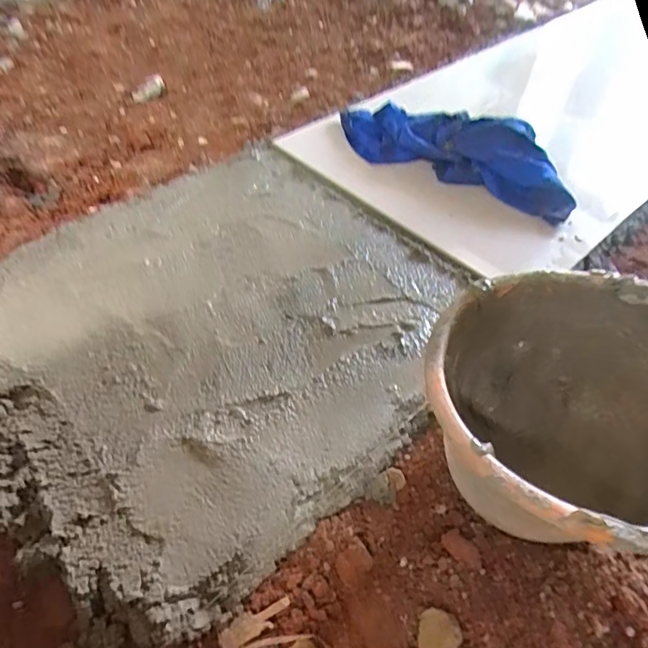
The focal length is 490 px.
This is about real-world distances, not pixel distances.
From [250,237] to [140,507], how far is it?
0.445 meters

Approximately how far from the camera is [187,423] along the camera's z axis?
58.6 cm

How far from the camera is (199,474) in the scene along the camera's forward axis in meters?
0.547

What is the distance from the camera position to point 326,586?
49.6cm

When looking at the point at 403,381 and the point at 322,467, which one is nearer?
the point at 322,467

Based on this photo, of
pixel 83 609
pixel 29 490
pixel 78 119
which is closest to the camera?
pixel 83 609

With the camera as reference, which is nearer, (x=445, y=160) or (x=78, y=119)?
(x=445, y=160)

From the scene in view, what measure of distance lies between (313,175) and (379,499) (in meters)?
0.603

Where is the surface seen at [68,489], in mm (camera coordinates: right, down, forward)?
(-274, 178, 530)

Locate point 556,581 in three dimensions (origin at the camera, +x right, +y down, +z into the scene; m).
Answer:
(0.234, 0.259, 0.497)

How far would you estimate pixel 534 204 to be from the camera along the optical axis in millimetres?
886

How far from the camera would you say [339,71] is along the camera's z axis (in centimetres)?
127.4

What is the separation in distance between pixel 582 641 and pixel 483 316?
0.325m

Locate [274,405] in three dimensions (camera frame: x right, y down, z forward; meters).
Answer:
(-0.061, 0.101, 0.609)

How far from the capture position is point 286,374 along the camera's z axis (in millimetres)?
646

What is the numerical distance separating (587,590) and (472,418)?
0.199 m

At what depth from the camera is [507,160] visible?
2.909 ft

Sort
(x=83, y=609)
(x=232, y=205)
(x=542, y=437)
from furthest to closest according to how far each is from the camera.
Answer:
(x=232, y=205)
(x=542, y=437)
(x=83, y=609)

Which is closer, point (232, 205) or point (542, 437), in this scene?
point (542, 437)

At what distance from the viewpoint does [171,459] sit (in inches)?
21.88

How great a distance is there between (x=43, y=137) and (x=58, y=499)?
87.4 centimetres

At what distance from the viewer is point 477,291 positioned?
0.483 metres

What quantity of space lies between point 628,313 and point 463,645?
1.165 feet
